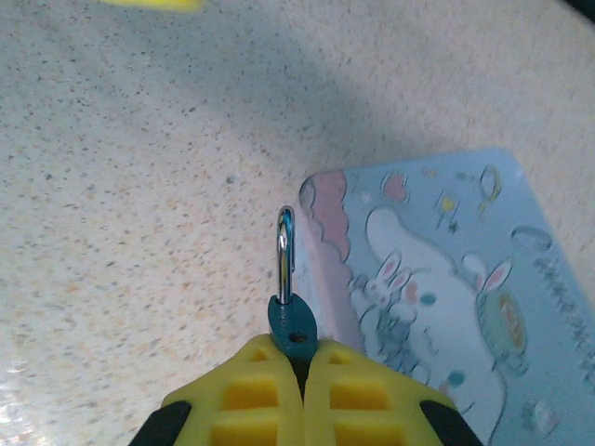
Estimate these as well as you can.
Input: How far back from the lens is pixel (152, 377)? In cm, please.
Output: 20.2 centimetres
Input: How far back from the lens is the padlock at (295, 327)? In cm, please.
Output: 9.1 centimetres
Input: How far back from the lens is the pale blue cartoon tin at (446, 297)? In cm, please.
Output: 16.7 centimetres
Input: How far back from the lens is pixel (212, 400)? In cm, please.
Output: 6.4 centimetres
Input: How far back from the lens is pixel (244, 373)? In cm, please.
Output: 7.3 centimetres
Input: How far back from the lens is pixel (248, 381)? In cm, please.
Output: 7.1 centimetres
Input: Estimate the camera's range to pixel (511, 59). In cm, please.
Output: 35.0 centimetres
